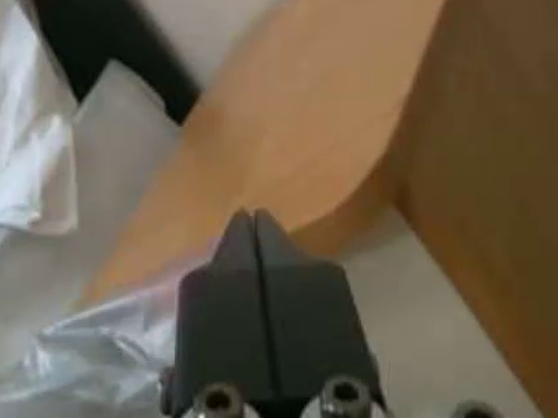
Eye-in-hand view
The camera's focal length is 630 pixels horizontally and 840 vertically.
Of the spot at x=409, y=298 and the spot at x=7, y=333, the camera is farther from the spot at x=7, y=333.
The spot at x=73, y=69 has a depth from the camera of 76.1 centimetres.
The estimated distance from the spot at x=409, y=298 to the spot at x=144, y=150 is 49.3 centimetres.
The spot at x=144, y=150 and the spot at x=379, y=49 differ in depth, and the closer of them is the spot at x=379, y=49.
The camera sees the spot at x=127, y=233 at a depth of 57.0 centimetres.
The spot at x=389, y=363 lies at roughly 32.8 centimetres from the camera.
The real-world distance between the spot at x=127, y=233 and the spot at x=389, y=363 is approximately 31.3 centimetres.
